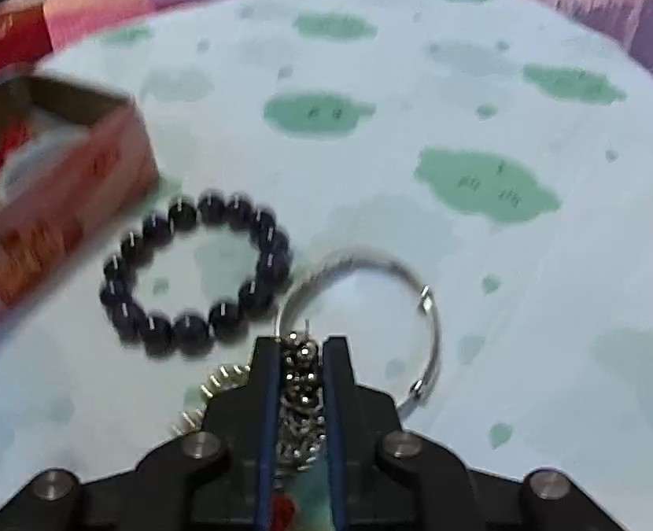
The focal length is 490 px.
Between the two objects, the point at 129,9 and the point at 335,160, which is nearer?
the point at 335,160

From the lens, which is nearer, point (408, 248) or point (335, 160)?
point (408, 248)

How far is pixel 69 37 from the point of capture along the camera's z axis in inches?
27.67

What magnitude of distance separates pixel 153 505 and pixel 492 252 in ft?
0.540

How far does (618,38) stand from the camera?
914 mm

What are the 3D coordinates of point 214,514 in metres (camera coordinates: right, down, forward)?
(-0.017, 0.040, 0.068)

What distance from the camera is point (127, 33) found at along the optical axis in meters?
0.373

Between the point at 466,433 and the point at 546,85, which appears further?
the point at 546,85

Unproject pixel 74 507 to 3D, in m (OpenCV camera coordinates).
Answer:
(-0.039, 0.040, 0.062)

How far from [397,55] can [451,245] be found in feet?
0.557

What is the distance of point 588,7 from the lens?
852 mm

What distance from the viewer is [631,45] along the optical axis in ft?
3.056

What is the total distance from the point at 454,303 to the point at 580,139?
13.1 cm

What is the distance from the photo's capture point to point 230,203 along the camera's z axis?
0.215m

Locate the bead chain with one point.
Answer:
(302,385)

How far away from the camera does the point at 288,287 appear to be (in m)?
0.190

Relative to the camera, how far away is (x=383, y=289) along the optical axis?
186mm

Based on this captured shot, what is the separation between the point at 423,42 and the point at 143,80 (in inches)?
8.08
